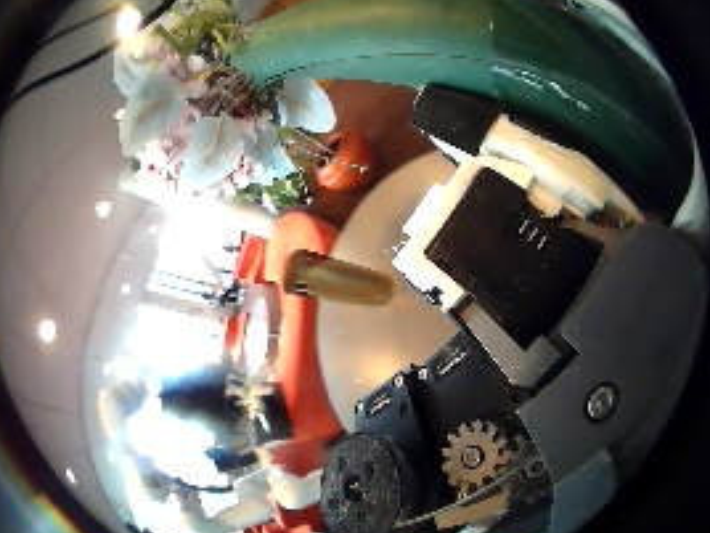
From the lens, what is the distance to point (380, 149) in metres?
1.916

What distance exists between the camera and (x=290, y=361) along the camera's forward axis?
1.118m

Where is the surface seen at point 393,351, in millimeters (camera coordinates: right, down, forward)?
(99, 218, 494)

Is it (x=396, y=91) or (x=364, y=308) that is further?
(x=396, y=91)

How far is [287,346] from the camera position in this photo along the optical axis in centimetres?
117.9

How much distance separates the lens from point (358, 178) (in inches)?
68.34

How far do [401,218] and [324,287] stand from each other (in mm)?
310

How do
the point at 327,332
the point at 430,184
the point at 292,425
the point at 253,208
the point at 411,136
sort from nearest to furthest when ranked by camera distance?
the point at 430,184, the point at 327,332, the point at 292,425, the point at 411,136, the point at 253,208

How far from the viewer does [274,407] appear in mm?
1011

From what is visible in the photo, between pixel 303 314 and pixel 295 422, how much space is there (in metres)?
0.685

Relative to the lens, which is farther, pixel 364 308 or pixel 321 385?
pixel 321 385

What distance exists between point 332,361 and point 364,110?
10.272 ft

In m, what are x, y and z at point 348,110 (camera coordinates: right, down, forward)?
(-0.082, -2.642, 2.791)

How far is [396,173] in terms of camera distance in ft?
2.046

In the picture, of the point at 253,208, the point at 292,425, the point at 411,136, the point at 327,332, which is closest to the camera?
the point at 327,332

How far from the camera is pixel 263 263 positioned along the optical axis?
297.1 cm

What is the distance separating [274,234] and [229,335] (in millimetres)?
2229

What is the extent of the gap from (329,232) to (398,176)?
50.64 inches

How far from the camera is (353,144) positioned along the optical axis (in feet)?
5.160

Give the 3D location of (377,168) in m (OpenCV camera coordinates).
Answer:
(0.238, -0.986, 1.876)

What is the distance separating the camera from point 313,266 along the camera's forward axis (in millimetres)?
406

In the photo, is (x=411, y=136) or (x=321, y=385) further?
(x=411, y=136)

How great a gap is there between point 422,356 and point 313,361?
87.2 cm
